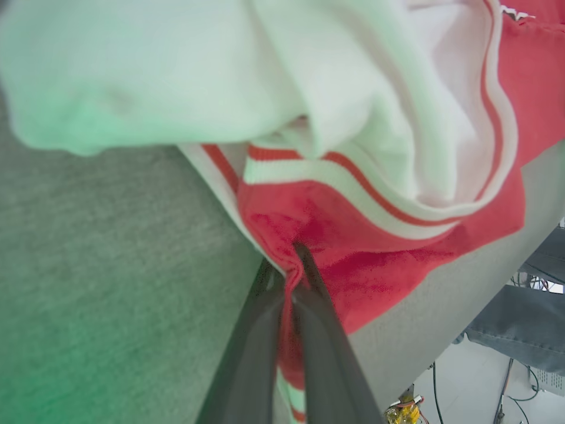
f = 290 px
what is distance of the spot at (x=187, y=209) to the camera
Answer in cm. Approximately 9.0 centimeters.
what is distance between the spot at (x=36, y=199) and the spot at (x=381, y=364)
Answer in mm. Approximately 178 millimeters.
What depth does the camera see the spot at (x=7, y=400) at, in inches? Approximately 2.7 inches.
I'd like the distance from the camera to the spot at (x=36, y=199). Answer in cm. Approximately 7.0 centimeters.
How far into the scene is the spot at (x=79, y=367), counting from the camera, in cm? Approximately 7.7 centimeters.
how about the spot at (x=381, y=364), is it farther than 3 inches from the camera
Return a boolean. True
